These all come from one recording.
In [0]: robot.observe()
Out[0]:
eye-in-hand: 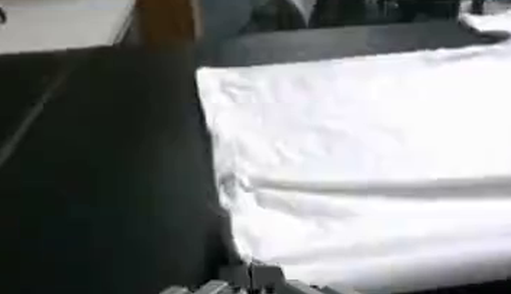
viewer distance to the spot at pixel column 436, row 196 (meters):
0.307
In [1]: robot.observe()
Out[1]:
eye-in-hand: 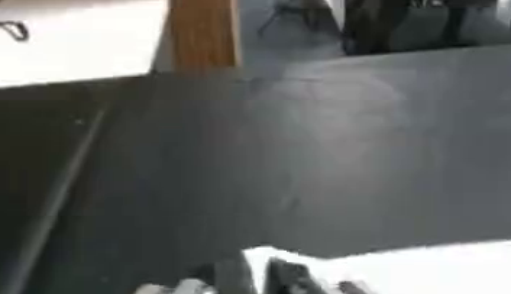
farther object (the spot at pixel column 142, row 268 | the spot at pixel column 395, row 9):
spot at pixel column 395, row 9
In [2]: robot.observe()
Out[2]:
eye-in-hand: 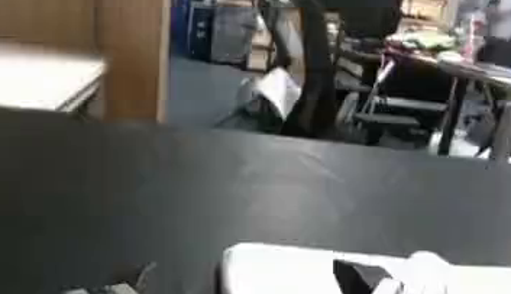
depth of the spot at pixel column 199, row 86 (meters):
4.661
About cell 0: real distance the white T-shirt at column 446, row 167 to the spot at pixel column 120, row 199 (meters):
0.223
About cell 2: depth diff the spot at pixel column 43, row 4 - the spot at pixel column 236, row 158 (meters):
0.760
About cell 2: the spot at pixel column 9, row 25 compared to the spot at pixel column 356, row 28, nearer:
spot at pixel column 9, row 25
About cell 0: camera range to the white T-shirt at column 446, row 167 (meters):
0.328
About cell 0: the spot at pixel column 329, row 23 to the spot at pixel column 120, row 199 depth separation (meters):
1.440
